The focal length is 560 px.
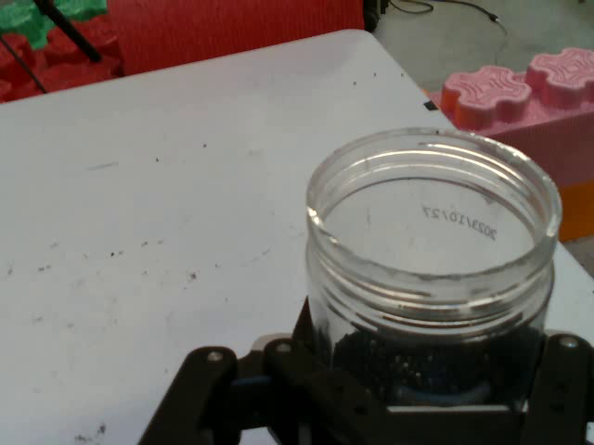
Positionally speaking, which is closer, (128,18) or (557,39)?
(128,18)

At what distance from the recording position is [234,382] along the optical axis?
13.7 cm

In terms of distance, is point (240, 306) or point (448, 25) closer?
point (240, 306)

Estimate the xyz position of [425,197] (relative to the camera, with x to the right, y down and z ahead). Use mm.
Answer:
(40, -8, 173)

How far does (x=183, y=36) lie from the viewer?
665 millimetres

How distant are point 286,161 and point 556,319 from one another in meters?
0.24

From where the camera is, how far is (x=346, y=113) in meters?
0.52

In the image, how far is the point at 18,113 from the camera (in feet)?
1.95

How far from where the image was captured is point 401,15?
2.01 m

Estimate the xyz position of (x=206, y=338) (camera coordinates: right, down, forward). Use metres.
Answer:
(-0.055, 0.071, 0.345)

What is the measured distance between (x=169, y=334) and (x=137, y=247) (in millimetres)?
90

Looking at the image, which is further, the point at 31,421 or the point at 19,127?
the point at 19,127

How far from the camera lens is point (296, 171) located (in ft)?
1.52

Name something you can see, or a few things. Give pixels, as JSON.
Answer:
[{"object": "jar", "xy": [434, 231]}]

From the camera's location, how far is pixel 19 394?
0.33m

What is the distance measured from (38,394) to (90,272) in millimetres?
97

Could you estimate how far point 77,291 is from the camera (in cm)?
39.0

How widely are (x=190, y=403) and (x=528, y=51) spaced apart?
6.005 feet
